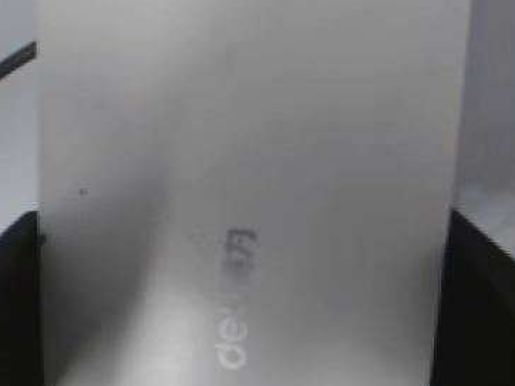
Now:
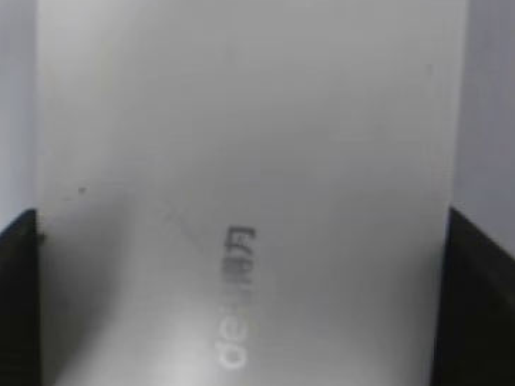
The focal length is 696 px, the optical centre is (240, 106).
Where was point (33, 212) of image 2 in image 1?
on the gripper
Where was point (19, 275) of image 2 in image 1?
on the gripper
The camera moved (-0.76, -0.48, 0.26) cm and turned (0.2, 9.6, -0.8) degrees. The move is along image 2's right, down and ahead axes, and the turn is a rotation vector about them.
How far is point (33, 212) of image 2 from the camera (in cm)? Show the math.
In image 1: it moves with the camera, so can't triangulate
Depth by eye: about 11.3 cm
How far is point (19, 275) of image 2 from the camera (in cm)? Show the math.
In image 1: it moves with the camera, so can't triangulate
Depth by eye: about 9.5 cm
